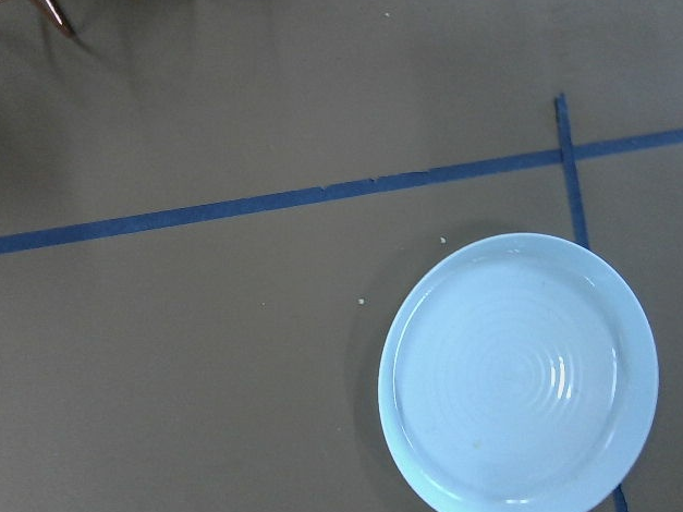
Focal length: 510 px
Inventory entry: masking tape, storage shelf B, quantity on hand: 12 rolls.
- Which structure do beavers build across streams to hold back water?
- A dam
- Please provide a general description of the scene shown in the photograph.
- A round, pale plate rests on a plain greyish-brown surface. Two strips of blue tape cross on the surface, one of them passing beneath the plate. The tip of a thin, dark reddish-brown object is visible near the upper left corner.
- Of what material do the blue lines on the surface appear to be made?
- Adhesive tape
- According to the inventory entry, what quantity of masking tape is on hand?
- 12 rolls
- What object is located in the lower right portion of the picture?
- It is a round, pale plate.
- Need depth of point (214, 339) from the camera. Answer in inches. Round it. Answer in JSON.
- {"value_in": 12}
